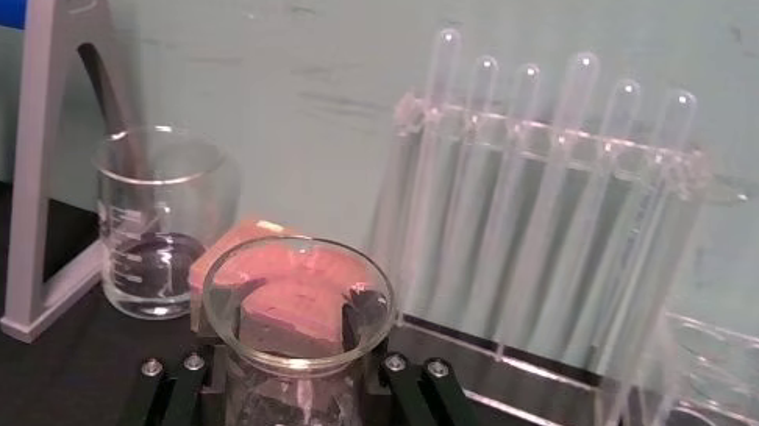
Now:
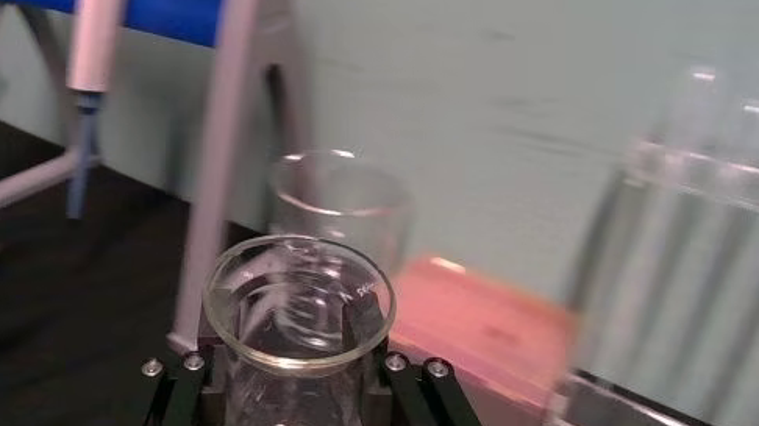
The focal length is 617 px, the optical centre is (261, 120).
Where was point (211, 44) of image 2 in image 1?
[22, 26]
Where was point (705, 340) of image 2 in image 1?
[477, 266]
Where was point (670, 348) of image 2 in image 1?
[453, 277]
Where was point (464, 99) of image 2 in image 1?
[272, 69]
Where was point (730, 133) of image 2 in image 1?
[480, 86]
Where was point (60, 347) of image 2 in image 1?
out of view
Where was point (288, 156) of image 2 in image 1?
[112, 135]
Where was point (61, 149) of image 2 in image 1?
out of view
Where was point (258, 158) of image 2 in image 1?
[84, 139]
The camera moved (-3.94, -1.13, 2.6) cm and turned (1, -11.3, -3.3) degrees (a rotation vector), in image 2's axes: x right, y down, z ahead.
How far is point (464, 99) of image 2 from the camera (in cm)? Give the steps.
Match in image 1: (272, 69)
Lens distortion: small
With the camera's turn undone = (272, 69) rotated by (-1, 11.3, 3.3) degrees = (398, 83)
Disparity in x = 398 − 464 = -66 px
Pixels from centre = 398 − 261 = 137 px
Depth = (focal length × move right − pixels from centre × move ahead) / disparity = (617 × (-3.94) − 137 × 2.6) / (-66) = (-2430.98 − 356.2) / (-66) = -2787.18 / (-66) = 42.2 cm
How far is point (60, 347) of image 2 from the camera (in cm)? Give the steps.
Match in image 1: out of view, so can't triangulate
Estimated depth ≈ 41.8 cm
